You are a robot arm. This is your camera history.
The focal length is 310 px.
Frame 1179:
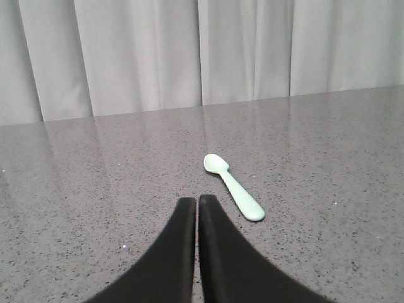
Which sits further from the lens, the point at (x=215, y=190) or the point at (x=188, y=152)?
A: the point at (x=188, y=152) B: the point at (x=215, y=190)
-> A
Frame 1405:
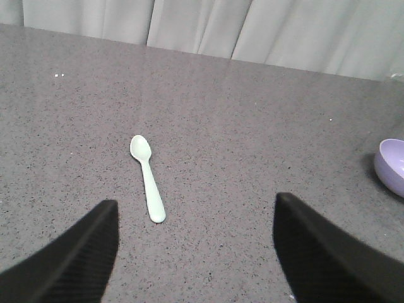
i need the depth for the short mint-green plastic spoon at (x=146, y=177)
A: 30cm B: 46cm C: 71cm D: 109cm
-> B
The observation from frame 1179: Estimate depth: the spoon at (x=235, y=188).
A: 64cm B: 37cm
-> B
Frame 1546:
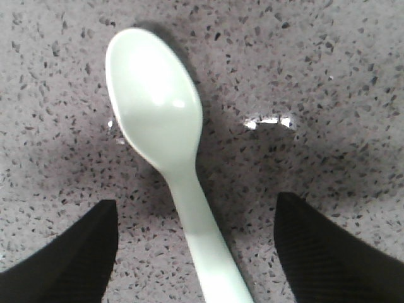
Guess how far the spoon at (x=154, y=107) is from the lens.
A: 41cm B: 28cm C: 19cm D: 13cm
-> D
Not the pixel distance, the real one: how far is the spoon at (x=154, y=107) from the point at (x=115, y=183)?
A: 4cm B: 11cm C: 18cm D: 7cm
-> A
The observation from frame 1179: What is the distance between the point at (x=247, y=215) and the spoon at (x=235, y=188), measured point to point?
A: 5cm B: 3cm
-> A
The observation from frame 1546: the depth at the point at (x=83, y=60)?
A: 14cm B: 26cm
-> A
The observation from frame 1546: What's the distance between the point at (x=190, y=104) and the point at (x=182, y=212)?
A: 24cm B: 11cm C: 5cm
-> C
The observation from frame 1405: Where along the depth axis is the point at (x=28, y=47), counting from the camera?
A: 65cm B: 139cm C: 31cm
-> A
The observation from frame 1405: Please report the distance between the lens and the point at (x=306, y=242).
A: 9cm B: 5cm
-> A
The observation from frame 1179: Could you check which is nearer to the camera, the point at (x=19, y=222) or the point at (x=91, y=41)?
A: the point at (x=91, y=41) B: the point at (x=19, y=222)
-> B
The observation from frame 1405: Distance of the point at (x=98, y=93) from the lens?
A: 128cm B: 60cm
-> B
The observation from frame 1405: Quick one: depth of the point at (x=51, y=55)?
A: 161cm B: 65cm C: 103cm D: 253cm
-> B
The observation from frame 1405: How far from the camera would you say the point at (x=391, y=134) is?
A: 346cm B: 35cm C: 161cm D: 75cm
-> D
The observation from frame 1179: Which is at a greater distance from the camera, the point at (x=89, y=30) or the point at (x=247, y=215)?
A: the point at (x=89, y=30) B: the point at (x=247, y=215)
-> A
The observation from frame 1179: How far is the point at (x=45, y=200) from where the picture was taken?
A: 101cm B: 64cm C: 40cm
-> C
